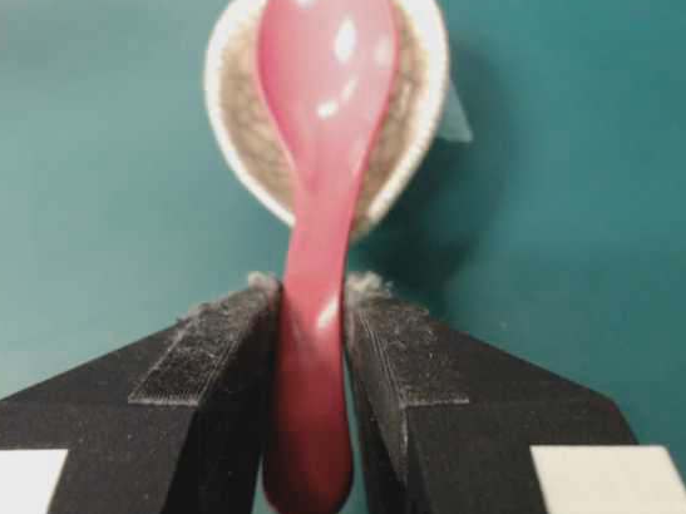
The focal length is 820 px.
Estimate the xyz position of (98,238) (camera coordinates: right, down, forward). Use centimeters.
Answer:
(-6.8, -0.5, 22.7)

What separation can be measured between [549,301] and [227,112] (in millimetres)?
93

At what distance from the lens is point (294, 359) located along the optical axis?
0.147 meters

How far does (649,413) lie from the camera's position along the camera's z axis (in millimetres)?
177

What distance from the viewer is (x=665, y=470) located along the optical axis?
7.6 centimetres

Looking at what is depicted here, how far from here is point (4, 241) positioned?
232 mm

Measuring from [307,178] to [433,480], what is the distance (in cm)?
11.6

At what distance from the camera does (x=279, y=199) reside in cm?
19.0

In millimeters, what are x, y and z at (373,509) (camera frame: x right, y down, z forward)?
(4, 37, 119)

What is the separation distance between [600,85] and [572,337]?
3.02 inches

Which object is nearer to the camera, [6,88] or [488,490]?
[488,490]

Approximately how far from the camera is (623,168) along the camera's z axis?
210 millimetres

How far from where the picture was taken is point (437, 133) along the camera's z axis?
226 millimetres

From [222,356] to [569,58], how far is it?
16.5 centimetres

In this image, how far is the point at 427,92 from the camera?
0.198 meters

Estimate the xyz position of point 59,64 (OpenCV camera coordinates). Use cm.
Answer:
(-9.3, -6.3, 26.6)

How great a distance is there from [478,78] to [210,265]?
93mm

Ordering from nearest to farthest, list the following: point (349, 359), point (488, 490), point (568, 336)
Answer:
point (488, 490) < point (349, 359) < point (568, 336)

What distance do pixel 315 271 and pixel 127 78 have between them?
132mm

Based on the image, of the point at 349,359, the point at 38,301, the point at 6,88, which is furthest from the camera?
the point at 6,88

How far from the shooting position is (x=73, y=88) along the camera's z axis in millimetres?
260

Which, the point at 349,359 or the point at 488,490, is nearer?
the point at 488,490

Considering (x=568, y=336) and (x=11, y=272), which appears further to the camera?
(x=11, y=272)
